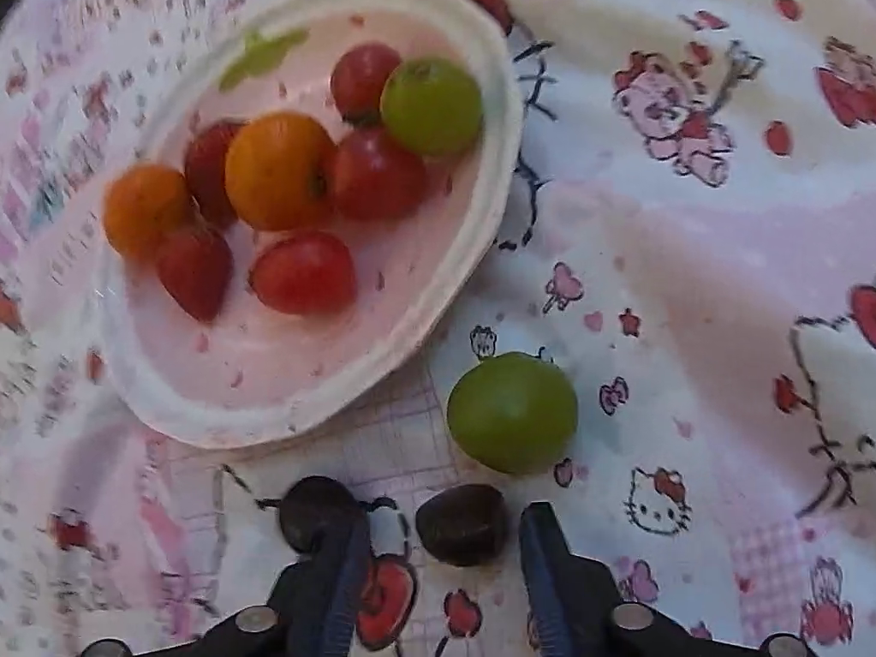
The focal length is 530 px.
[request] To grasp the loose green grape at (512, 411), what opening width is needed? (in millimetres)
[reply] ~32 mm
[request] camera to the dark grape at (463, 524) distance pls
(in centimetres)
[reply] ~13.1 cm
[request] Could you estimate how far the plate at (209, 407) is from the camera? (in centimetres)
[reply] ~17.3 cm
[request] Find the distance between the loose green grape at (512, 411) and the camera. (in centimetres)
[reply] ~12.5 cm
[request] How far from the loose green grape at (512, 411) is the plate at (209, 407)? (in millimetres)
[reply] ~110 mm
